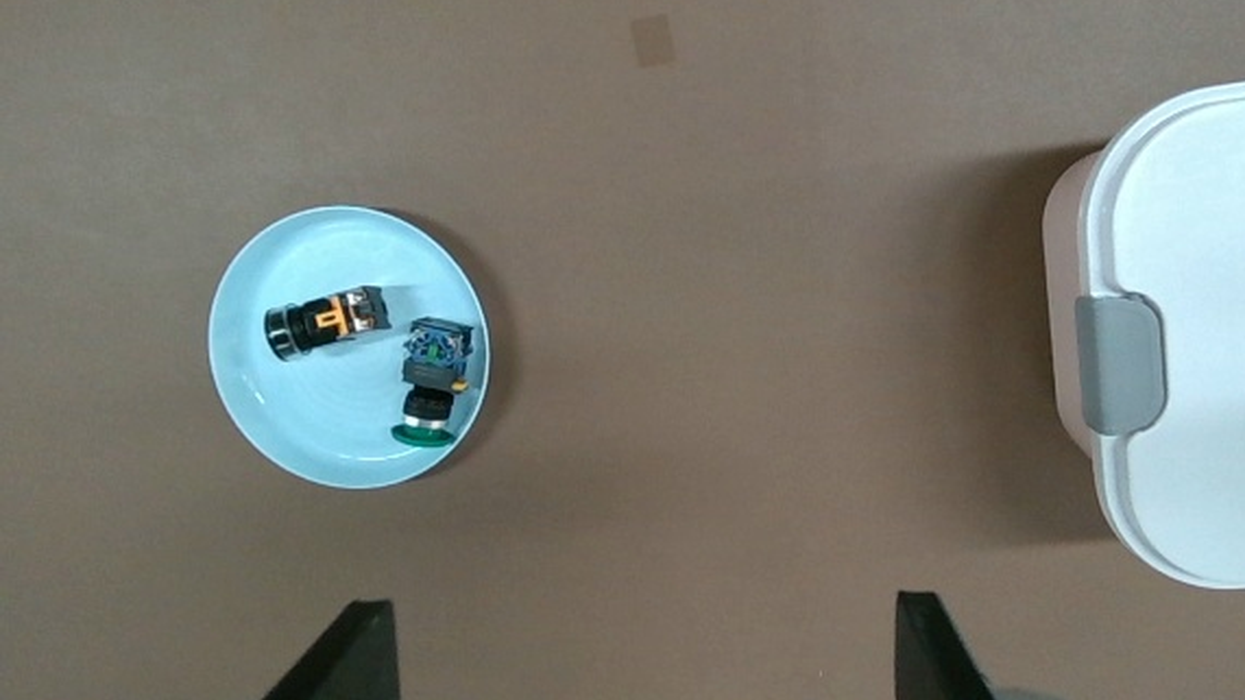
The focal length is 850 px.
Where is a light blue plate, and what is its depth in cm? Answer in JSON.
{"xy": [317, 413], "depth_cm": 56.9}
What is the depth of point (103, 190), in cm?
56.0
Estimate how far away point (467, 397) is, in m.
0.554
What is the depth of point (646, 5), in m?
0.526
